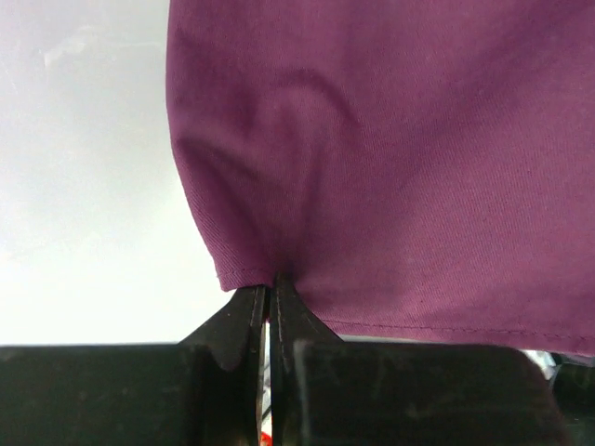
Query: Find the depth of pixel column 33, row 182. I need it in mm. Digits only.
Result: 231
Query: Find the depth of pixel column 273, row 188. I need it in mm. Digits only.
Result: 160
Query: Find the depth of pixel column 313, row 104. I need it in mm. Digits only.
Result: 157
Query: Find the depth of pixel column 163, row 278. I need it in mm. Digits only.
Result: 335
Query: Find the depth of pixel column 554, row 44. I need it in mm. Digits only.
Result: 150
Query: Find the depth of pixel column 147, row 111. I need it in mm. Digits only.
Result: 287
